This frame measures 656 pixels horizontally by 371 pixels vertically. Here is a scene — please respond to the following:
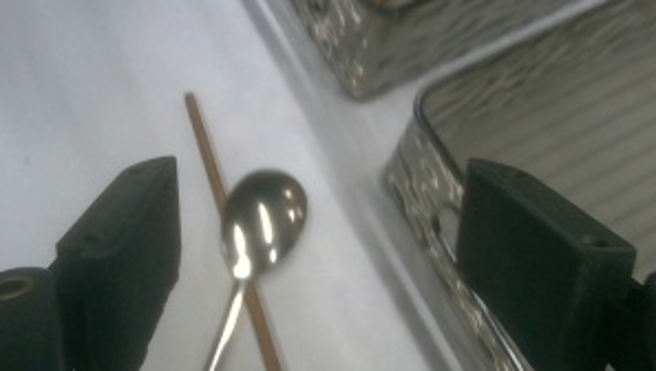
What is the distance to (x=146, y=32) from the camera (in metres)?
0.244

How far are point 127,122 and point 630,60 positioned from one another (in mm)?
256

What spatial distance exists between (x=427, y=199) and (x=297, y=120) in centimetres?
8.0

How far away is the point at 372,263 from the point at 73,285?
16.8 centimetres

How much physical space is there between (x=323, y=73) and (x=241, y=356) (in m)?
0.140

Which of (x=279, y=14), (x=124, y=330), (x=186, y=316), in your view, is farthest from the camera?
(x=279, y=14)

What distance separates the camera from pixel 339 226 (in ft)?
0.738

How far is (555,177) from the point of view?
236 millimetres

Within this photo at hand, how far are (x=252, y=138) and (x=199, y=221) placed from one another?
4.8cm

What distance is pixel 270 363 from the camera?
0.674ft

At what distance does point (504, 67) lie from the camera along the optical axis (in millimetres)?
182

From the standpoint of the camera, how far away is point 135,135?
0.229 metres

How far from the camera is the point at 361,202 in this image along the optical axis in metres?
0.229

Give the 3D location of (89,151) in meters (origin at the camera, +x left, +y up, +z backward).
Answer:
(0.118, 0.017, -0.225)

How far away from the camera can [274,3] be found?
0.832 feet

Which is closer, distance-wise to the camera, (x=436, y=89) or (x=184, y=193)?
(x=436, y=89)

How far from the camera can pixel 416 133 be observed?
169 mm

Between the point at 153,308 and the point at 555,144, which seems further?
the point at 555,144

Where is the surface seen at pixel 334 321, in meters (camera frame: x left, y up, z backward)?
(-0.002, -0.059, -0.214)

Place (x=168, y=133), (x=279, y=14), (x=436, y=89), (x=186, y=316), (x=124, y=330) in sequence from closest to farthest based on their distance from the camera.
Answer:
1. (x=124, y=330)
2. (x=436, y=89)
3. (x=186, y=316)
4. (x=168, y=133)
5. (x=279, y=14)

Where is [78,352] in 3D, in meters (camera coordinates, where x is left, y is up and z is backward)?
(0.035, -0.024, -0.066)

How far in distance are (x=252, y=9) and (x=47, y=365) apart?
0.232 meters

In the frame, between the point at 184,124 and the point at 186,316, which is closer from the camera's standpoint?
the point at 186,316
